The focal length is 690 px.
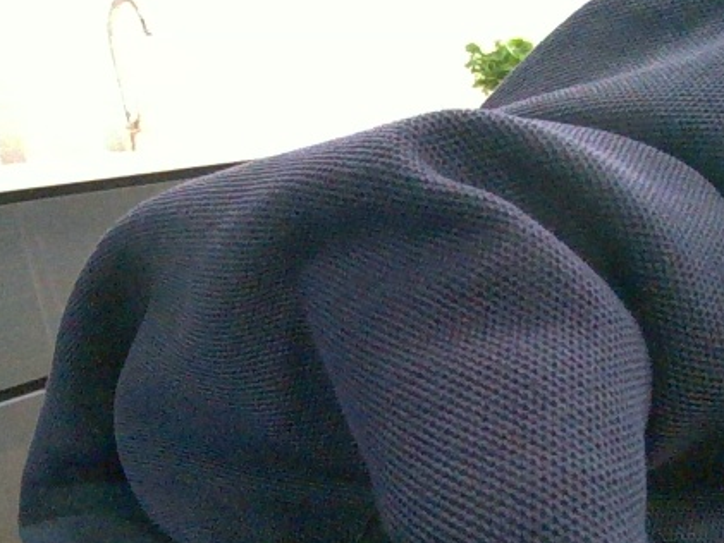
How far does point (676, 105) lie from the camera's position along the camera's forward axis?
0.085 m

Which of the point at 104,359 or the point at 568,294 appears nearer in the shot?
the point at 568,294

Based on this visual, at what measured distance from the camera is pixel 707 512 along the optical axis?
0.088 m

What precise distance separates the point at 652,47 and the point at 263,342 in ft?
0.242

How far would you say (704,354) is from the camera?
0.071 metres

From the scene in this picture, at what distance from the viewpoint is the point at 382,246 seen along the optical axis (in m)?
0.072

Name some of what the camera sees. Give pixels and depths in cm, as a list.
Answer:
- clothes (509, 377): 6.2 cm

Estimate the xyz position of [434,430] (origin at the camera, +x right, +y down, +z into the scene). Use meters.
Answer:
(0.007, 0.015, 0.063)

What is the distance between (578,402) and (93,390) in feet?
0.270

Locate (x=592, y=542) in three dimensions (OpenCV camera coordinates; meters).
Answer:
(0.020, 0.024, 0.057)

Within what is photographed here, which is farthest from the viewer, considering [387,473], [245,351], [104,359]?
[104,359]

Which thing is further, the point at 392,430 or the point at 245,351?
the point at 245,351

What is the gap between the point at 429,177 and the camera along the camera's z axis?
7.1 centimetres

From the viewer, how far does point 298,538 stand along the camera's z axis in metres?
0.093

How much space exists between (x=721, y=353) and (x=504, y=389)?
0.027 m

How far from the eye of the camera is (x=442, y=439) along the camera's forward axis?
62mm

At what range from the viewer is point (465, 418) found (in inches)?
2.43
